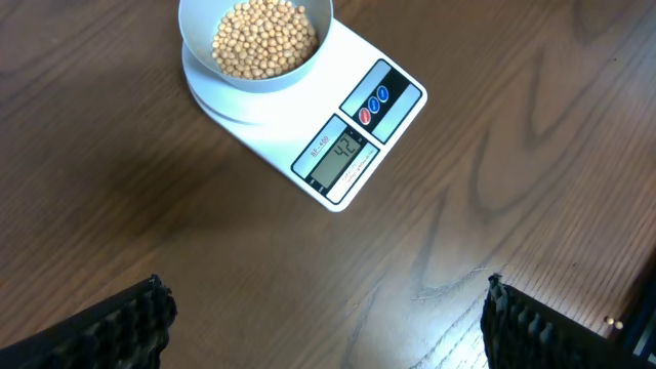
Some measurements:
how far to the bowl at x=201, y=25 from the fingertips 26.9 cm.
how far to the scale at x=322, y=127 from the fingertips 23.0 cm.
how far to the display at x=344, y=149 from the fingertips 22.4 cm.
